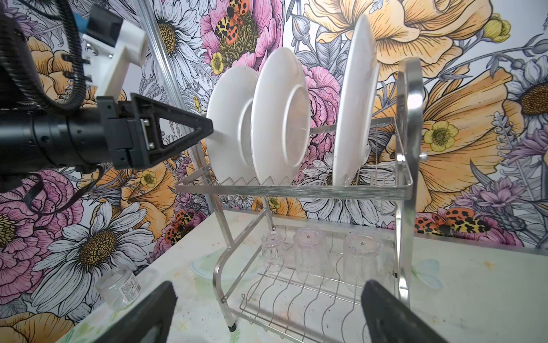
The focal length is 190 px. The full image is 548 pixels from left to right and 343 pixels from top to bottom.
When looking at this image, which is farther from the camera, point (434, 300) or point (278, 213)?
point (278, 213)

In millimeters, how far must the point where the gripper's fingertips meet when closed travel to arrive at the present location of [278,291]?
431

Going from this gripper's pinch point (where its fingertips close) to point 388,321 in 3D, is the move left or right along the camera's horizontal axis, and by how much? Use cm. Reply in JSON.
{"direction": "right", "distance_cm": 4.7}

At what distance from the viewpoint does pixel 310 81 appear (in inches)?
21.21

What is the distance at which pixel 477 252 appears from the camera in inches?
17.47

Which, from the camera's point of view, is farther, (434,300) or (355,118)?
(434,300)

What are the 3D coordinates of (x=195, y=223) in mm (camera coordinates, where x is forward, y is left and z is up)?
(925, 349, -190)

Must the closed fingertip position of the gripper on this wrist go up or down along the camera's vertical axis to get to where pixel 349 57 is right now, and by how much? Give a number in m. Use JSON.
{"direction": "up", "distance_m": 0.150}

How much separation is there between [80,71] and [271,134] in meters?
0.197

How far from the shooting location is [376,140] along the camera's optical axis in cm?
51.1

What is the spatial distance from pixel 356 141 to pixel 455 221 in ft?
1.712

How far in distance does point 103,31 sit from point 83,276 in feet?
2.304

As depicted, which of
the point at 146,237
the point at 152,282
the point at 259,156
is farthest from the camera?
the point at 146,237

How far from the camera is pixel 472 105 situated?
39.6 centimetres

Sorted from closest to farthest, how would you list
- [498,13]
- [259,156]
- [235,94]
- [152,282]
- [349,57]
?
[349,57]
[259,156]
[235,94]
[498,13]
[152,282]

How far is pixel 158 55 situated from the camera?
29.04 inches

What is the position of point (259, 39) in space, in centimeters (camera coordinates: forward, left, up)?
(56.5, 2.7, 39.2)

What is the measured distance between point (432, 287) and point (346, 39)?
0.550m

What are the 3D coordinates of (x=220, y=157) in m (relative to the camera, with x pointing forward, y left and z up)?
(0.276, 0.069, 0.033)

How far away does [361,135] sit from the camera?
0.200m

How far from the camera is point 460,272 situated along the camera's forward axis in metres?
0.413

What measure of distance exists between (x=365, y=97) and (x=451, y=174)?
0.448m

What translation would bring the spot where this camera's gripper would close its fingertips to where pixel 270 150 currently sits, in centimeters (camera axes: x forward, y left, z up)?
(14.8, -0.3, 8.7)

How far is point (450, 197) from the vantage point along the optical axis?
0.480 m

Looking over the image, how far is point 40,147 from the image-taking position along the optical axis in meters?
0.178

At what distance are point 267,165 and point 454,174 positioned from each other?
49.1cm
